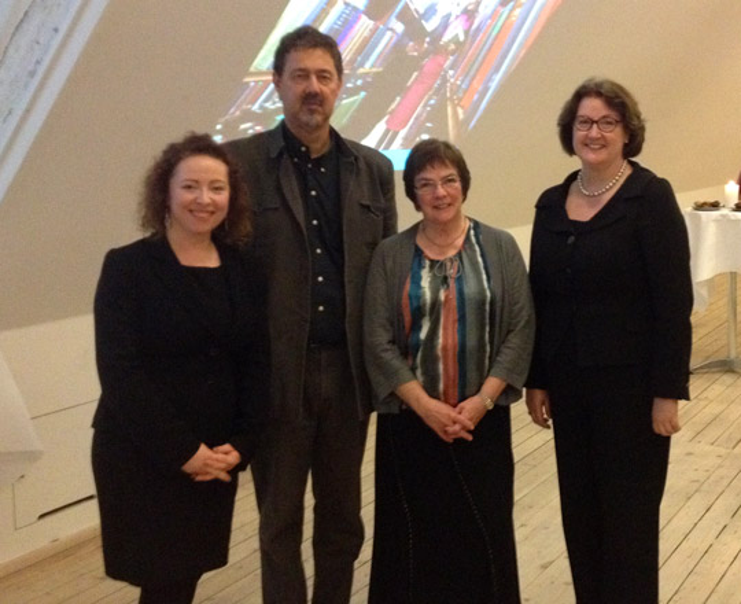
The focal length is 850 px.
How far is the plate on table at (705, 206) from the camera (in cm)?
453.1
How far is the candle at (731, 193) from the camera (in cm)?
454.7
